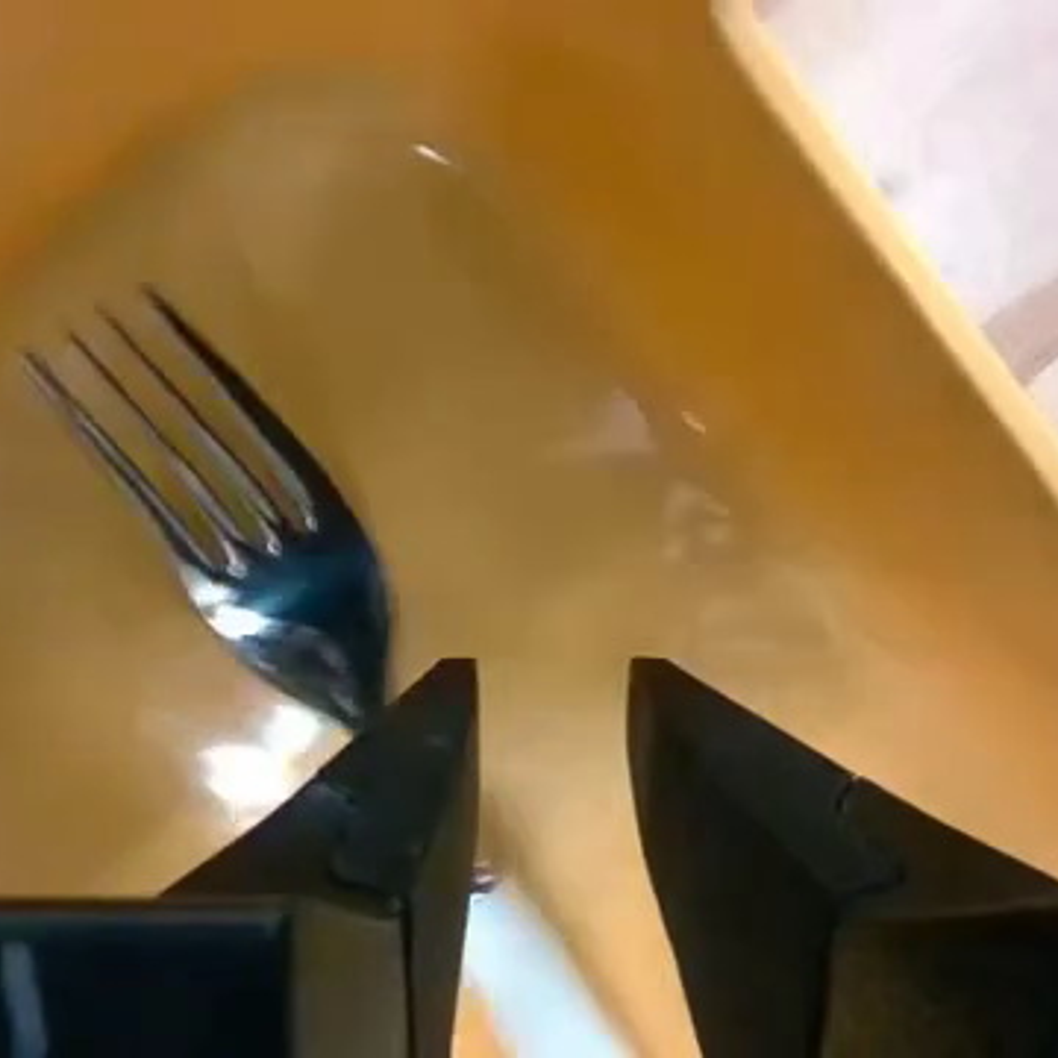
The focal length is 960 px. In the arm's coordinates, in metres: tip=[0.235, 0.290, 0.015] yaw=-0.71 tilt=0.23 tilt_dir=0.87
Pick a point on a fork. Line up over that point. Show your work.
Fork: at (236, 559)
Where the gripper would land: (551, 658)
Gap right in the picture ≈ -0.042 m
Gap up in the picture ≈ 0.014 m
Picture right, in the arm's axes = (cos(yaw), sin(yaw)) = (cos(-0.71), sin(-0.71)) = (0.758, -0.652)
Picture up, in the arm's axes = (-sin(yaw), cos(yaw)) = (0.652, 0.758)
Move = gap right · picture right + gap up · picture up = -0.042 · (0.758, -0.652) + 0.014 · (0.652, 0.758) = (-0.023, 0.038) m
New position = tip + move = (0.235, 0.290) + (-0.023, 0.038) = (0.212, 0.328) m
Distance to move = √((-0.023)² + 0.038²) = 0.044 m
Lined up before the move (within 0.02 m)? 0.044 ≥ 0.02, so no
